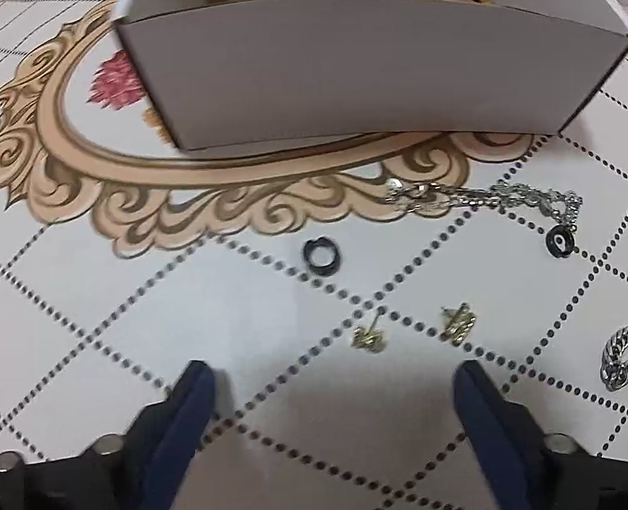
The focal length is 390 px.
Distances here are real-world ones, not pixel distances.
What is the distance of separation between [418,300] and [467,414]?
46mm

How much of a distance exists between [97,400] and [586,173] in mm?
234

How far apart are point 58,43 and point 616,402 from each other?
1.180ft

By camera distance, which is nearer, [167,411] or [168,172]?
[167,411]

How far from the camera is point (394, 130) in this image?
0.154 m

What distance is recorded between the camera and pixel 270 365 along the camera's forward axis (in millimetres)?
128

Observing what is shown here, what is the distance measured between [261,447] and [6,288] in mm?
133

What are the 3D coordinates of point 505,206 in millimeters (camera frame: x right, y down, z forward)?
(78, -20, 145)

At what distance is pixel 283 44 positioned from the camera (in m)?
0.105

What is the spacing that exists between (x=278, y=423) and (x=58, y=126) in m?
0.176

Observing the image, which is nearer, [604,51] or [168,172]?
[604,51]

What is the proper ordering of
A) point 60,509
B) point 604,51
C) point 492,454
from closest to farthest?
point 60,509
point 492,454
point 604,51

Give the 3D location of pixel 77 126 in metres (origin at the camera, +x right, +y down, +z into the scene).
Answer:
(-0.118, -0.064, 0.161)

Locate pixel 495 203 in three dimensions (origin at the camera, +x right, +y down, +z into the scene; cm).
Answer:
(7.4, -2.1, 14.5)

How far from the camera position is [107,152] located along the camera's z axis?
6.12 inches

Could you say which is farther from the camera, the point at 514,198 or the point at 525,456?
the point at 514,198

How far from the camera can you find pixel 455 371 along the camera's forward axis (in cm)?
12.6

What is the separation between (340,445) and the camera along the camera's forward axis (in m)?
0.119

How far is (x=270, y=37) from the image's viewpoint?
0.334 ft

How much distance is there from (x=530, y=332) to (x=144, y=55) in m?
0.164

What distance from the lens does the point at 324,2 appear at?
91 mm

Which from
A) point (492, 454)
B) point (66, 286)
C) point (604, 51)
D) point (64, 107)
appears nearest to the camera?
point (492, 454)

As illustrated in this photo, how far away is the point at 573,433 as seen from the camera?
116 mm
